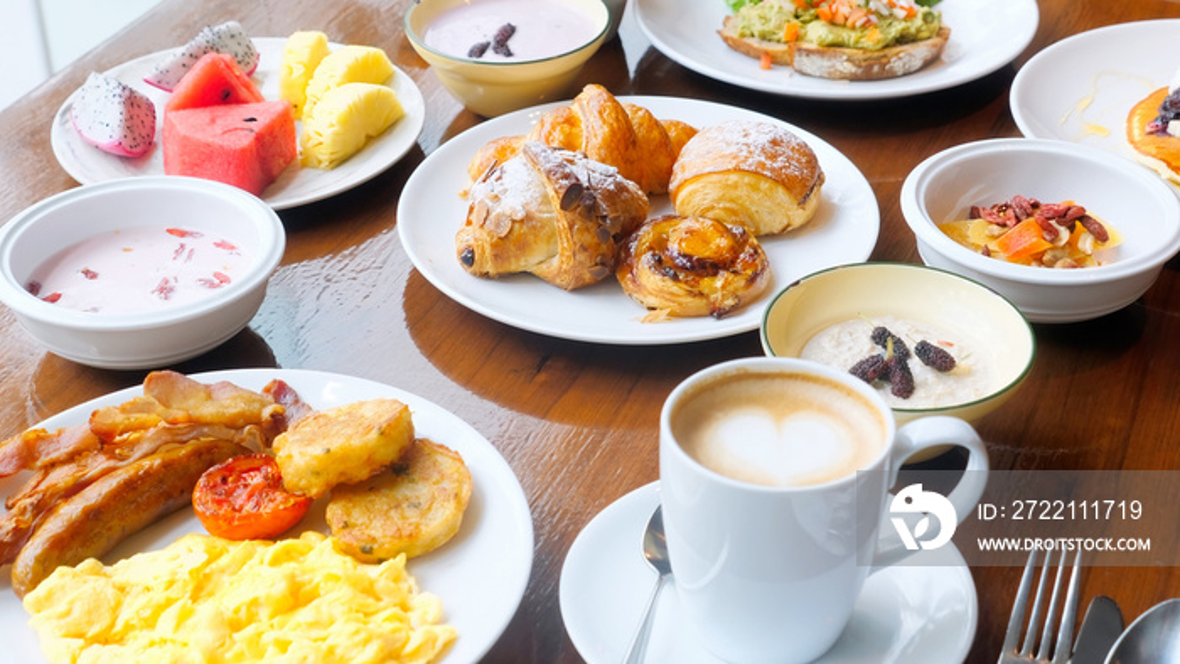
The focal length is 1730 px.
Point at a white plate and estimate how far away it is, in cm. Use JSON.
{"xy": [607, 299], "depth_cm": 93.2}
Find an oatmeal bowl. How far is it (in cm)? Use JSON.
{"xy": [906, 334], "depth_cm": 85.8}
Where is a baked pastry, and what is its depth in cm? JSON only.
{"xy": [602, 139], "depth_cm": 97.9}
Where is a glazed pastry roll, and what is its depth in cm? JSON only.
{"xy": [548, 218], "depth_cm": 92.8}
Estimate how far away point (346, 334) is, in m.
0.922
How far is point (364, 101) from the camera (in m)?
1.046
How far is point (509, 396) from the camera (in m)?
0.880
